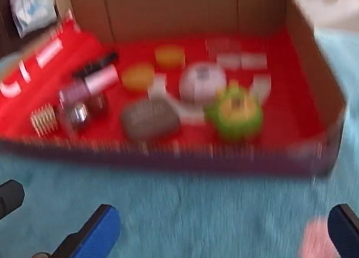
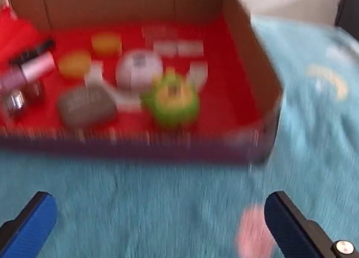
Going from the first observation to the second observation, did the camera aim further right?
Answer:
Yes
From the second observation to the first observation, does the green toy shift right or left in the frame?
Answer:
Right
